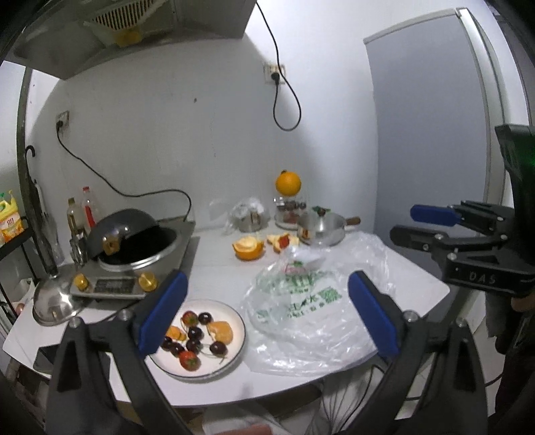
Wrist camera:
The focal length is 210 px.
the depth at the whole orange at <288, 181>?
28.1 inches, roughly.

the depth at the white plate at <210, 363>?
10.2 inches, roughly.

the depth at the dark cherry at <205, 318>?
13.4 inches, roughly.

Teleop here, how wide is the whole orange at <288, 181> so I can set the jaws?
Approximately 3.5 inches.

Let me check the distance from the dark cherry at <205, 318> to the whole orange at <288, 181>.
~20.6 inches

